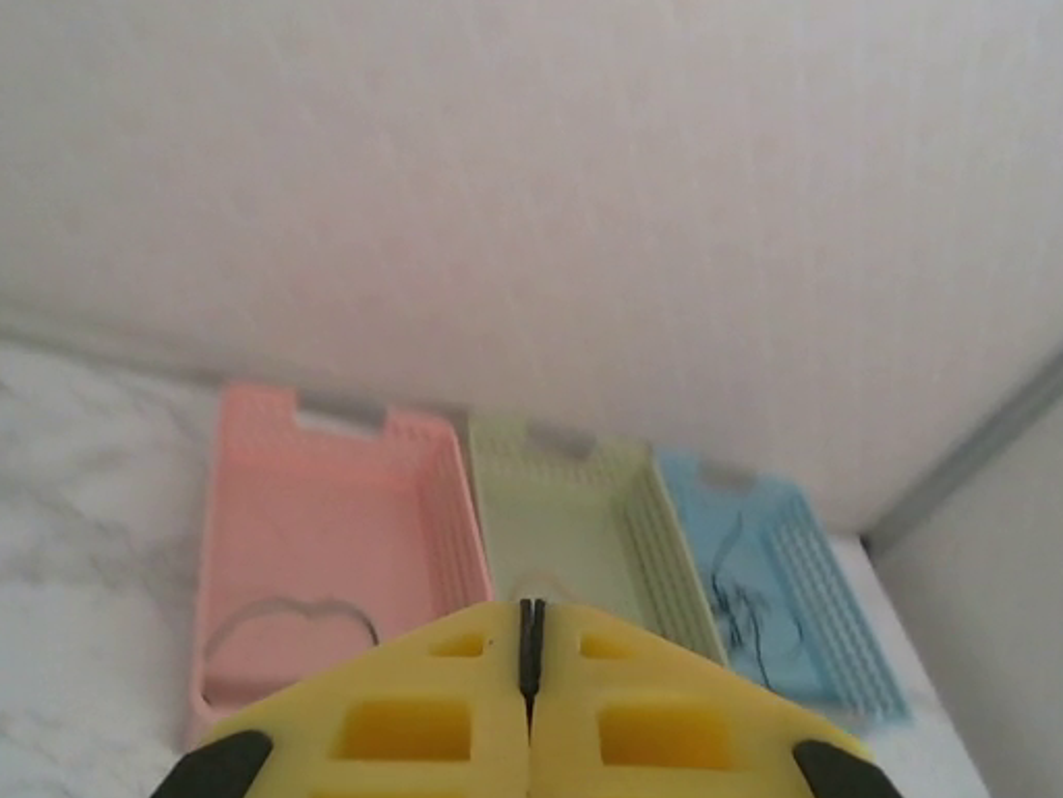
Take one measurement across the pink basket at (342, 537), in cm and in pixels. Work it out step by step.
Real size ≈ 22.5 cm
Opposite edges: (203, 561), (489, 595)
Size in pixels = √((489 - 203)² + (595 - 561)²) = 288 px
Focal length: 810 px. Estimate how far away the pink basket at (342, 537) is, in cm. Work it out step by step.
Distance from the camera = focal length · real size / size in pixels = 810 · 22.5 / 288 = 63.3 cm
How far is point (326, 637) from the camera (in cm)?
62.6
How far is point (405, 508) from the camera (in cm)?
75.8
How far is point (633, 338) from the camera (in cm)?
82.0
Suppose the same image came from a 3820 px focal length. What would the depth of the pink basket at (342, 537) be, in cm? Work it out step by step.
Distance from the camera = focal length · real size / size in pixels = 3820 · 22.5 / 288 = 298.4 cm
